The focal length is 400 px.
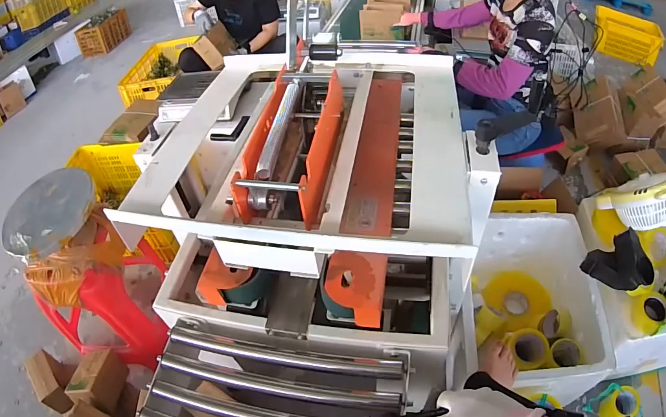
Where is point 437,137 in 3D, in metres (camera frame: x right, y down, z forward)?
(0.173, -0.116, 0.632)

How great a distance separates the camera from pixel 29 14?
415.7 centimetres

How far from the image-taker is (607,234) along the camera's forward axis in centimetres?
94.1

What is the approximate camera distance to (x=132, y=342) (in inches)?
40.79

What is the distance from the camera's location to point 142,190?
1.937 feet

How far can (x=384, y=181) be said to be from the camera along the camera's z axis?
0.77 meters

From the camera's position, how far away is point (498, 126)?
574 mm

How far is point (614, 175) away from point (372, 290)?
160.8cm

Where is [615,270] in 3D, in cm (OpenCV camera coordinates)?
(71.5, 17.5, 81.8)

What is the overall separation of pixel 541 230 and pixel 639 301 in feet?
1.26

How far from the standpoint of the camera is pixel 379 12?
1.66 metres

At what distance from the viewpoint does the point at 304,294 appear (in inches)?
27.14

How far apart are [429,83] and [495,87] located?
489mm

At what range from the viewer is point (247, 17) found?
1946mm

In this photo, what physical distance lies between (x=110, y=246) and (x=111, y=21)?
4035mm

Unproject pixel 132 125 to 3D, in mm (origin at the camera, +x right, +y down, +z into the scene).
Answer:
(-864, -338, 1523)

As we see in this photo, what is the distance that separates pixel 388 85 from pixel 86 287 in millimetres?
957
